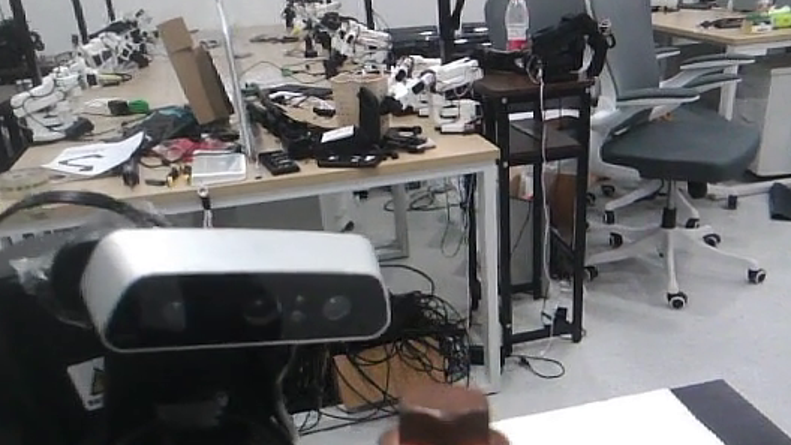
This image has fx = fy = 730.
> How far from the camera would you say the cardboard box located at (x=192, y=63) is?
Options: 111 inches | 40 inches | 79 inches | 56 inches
79 inches
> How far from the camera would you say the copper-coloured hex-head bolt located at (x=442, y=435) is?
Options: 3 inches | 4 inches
4 inches
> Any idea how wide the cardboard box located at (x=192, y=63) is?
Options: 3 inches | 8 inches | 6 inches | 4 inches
4 inches
